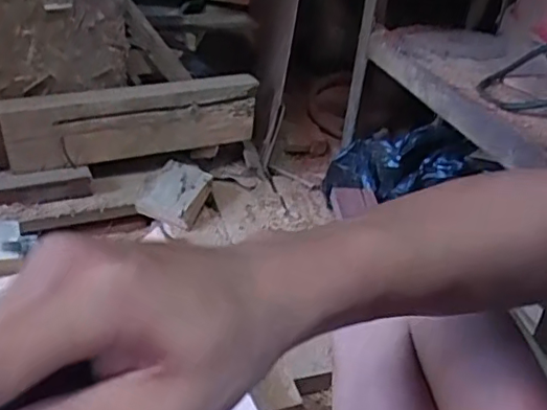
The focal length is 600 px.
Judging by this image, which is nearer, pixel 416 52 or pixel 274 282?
pixel 274 282

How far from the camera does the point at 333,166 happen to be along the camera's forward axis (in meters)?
1.06

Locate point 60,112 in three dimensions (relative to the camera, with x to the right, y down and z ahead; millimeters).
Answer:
(-323, -140, 909)

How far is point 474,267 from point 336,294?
0.09 m

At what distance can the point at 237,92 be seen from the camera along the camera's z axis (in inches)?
40.18

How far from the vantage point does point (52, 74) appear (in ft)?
3.08

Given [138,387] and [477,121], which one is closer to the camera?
[138,387]

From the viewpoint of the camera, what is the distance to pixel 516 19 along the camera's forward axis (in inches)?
39.90

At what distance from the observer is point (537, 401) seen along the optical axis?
43.4cm

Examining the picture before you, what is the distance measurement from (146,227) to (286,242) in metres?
0.80

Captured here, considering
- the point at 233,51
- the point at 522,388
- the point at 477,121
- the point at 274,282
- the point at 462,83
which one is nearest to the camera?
the point at 274,282

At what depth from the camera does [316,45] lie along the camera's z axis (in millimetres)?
1153

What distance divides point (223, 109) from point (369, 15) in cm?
28.7

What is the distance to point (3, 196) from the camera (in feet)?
2.99

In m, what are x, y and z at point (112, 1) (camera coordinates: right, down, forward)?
(-0.245, -0.310, 0.916)

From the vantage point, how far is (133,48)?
39.19 inches

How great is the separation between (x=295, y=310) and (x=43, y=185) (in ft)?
2.65

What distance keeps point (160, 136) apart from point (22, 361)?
89.0cm

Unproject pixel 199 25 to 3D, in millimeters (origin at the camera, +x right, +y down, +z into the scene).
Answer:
(-144, -348, 1170)

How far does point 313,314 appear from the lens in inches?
8.70

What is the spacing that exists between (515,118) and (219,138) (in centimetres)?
52.0

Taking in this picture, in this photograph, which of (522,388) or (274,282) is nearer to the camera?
(274,282)

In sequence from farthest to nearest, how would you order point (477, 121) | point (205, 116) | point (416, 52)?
point (205, 116)
point (416, 52)
point (477, 121)
